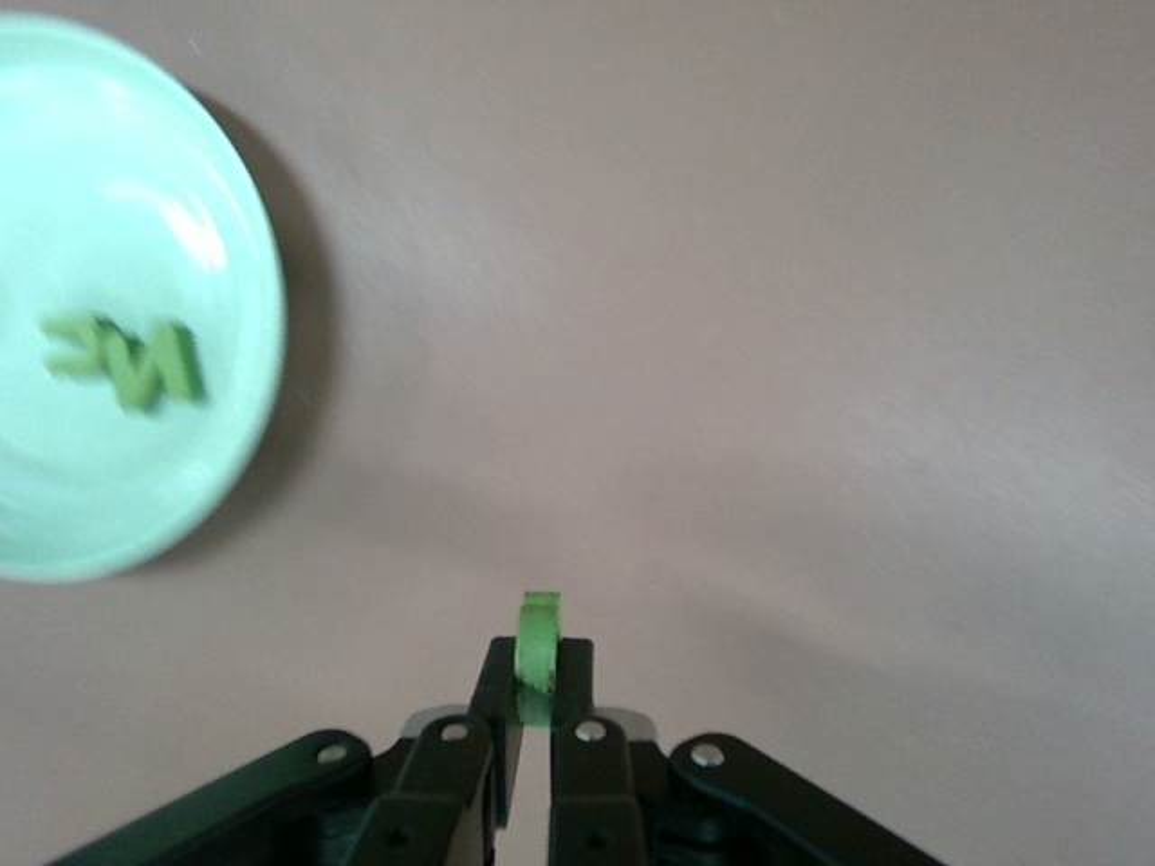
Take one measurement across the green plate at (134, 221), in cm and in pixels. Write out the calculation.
Real size ≈ 17.9 cm
Edge pixels: (142, 58), (142, 560)
Apparent size = 560 - 58 = 502 px
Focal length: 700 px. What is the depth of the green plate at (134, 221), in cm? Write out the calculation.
Depth = focal length · real size / apparent size = 700 · 17.9 / 502 = 25.0 cm
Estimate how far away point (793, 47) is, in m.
0.244
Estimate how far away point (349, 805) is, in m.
0.107
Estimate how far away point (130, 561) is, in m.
0.258
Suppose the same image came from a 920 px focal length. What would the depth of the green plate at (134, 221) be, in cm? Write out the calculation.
Depth = focal length · real size / apparent size = 920 · 17.9 / 502 = 32.8 cm
